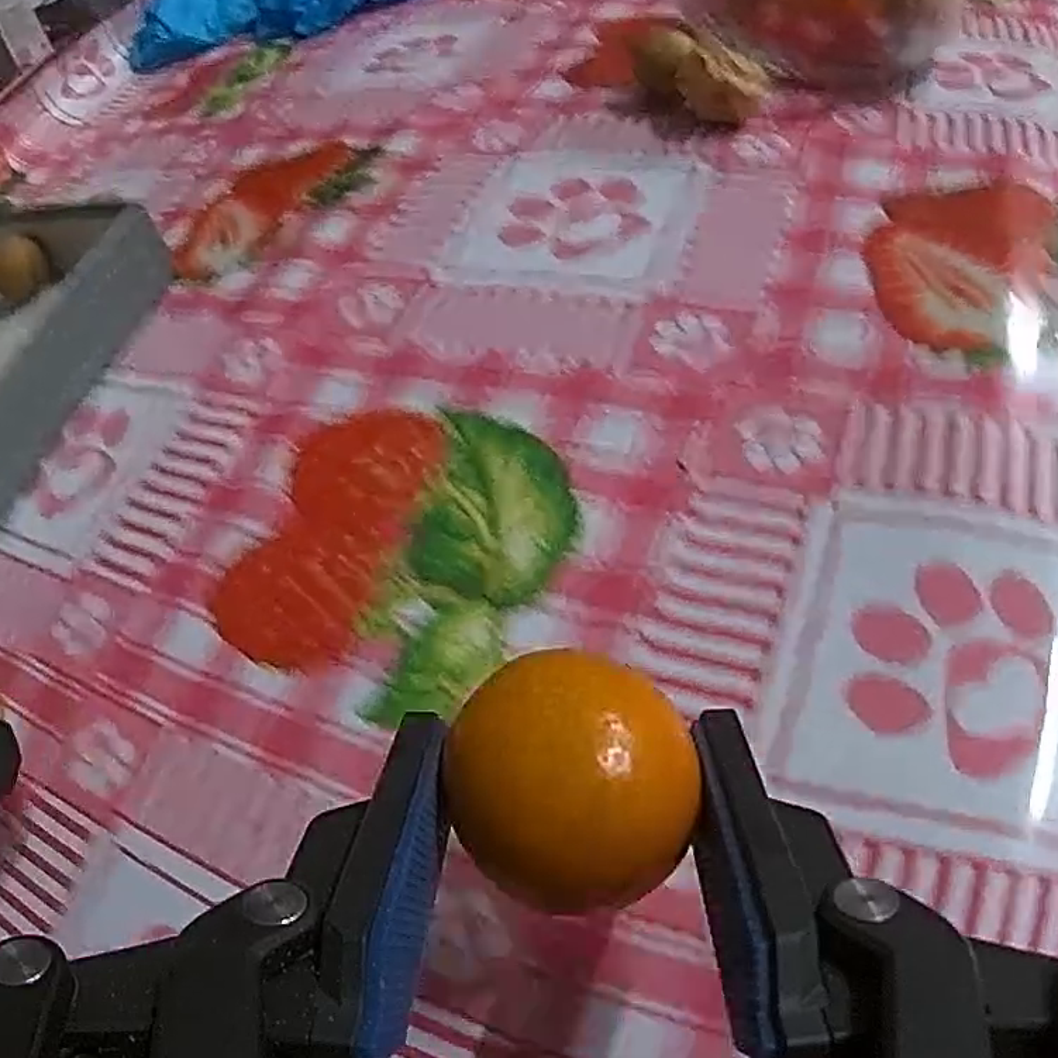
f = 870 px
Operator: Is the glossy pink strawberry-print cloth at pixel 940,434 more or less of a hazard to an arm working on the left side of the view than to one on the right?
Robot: less
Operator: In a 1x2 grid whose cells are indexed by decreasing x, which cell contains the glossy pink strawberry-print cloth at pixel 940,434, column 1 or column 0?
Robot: column 0
